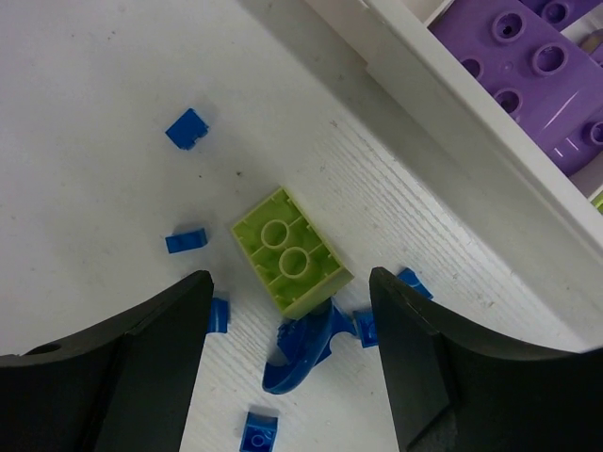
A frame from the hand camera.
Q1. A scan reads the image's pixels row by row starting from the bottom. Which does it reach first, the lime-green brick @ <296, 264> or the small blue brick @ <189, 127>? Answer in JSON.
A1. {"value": "the lime-green brick"}

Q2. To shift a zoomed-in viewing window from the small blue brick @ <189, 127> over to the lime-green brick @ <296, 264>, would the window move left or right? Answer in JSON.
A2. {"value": "right"}

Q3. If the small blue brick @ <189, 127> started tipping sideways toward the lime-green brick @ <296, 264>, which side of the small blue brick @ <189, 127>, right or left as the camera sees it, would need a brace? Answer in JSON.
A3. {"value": "right"}

